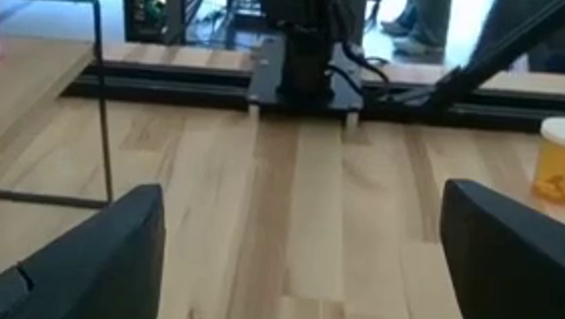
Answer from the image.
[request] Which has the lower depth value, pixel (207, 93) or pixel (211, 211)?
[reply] Pretty sure it's pixel (211, 211).
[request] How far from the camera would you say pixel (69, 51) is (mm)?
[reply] Roughly 464 millimeters from the viewpoint.
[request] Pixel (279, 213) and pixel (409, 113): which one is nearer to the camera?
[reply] It's pixel (279, 213).
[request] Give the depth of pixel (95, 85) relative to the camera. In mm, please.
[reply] Somewhere near 737 millimeters.
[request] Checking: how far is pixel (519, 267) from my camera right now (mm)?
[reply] The depth is 85 millimeters.
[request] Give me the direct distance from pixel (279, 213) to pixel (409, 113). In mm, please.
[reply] My estimate is 243 millimeters.
